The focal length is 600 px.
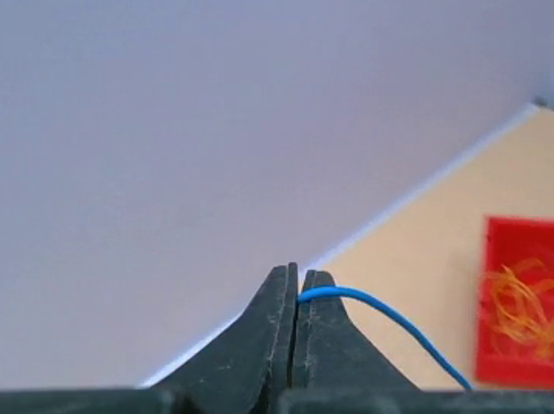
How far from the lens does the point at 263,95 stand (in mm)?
590

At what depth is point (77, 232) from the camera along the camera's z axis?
0.550 meters

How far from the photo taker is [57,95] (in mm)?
479

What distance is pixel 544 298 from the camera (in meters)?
0.657

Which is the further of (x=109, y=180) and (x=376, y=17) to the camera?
(x=376, y=17)

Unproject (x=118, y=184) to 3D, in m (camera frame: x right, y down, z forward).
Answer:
(-0.140, -0.020, 0.549)

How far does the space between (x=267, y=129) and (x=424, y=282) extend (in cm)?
27.7

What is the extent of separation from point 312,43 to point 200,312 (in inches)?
12.58

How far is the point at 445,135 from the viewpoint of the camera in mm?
791

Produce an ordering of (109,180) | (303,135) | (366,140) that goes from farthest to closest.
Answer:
(366,140) > (303,135) > (109,180)

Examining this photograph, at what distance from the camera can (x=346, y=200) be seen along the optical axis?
2.418ft

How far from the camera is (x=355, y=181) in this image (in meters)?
0.731

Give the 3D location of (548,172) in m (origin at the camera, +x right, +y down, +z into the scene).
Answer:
(0.381, -0.049, 0.814)

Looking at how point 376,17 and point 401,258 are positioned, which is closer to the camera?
point 376,17

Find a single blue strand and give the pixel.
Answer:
(393, 315)

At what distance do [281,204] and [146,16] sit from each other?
0.265 metres

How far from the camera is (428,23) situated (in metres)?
0.671

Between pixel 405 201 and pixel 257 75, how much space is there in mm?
330
